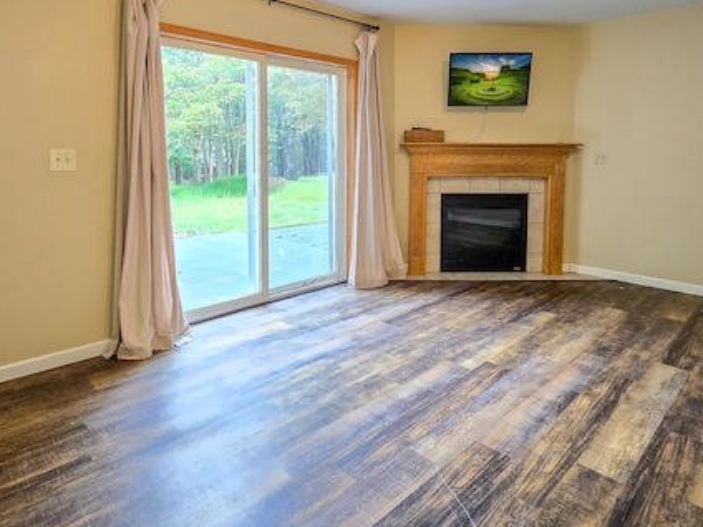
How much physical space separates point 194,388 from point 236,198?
5.71ft

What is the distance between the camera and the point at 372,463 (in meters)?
2.06

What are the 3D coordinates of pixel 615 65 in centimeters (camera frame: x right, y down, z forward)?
(259, -194, 462)

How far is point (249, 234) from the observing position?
418 cm

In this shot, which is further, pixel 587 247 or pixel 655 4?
pixel 587 247

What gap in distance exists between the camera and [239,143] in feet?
13.1

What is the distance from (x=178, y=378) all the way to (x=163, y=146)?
1.50m

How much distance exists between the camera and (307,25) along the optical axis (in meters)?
4.19

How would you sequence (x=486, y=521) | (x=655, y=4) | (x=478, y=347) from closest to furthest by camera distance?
(x=486, y=521), (x=478, y=347), (x=655, y=4)

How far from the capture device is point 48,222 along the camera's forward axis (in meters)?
3.03

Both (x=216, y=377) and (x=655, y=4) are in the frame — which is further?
(x=655, y=4)

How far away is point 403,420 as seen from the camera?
7.81ft

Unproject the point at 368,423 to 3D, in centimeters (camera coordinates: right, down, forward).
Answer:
(9, 75, 236)

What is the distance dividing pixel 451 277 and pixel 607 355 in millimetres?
2183

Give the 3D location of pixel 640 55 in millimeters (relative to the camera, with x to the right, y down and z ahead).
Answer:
(2734, -1964, 4450)

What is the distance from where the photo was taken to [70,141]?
3.05 m

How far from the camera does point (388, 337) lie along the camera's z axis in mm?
3474

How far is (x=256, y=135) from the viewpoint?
158 inches

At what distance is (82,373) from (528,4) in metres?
4.38

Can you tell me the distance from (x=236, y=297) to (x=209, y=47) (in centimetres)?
192

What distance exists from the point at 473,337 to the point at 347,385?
3.68 feet

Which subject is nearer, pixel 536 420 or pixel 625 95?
pixel 536 420

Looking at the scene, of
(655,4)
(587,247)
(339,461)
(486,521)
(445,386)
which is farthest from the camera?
(587,247)
